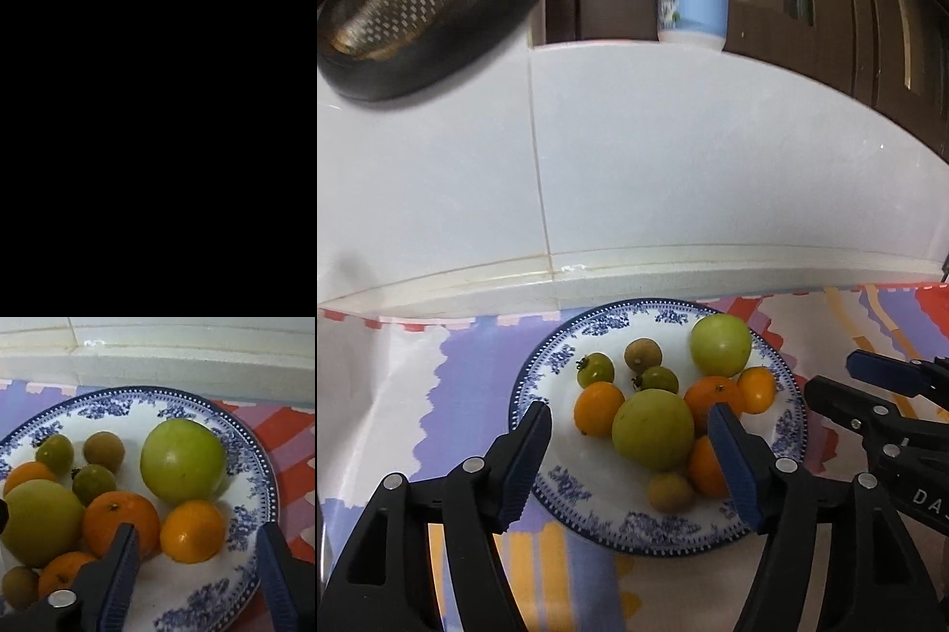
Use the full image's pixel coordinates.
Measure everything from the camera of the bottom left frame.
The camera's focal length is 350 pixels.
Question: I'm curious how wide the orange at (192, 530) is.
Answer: It measures about 34 millimeters.

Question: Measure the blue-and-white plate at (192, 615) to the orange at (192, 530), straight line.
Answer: Approximately 43 millimeters.

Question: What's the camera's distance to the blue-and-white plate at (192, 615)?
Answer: Roughly 154 millimeters.

